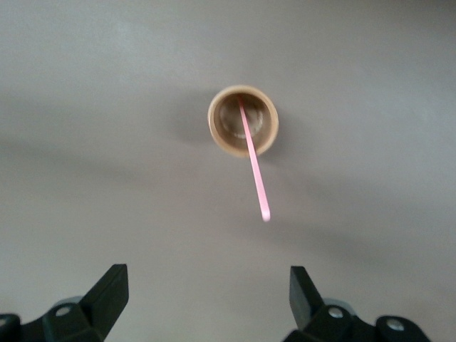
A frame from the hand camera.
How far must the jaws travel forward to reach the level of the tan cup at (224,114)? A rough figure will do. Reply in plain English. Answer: Roughly 28 cm ahead of the tips.
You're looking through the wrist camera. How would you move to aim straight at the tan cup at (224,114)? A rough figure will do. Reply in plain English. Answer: 0 cm right and 12 cm up to line up with the tan cup at (224,114).
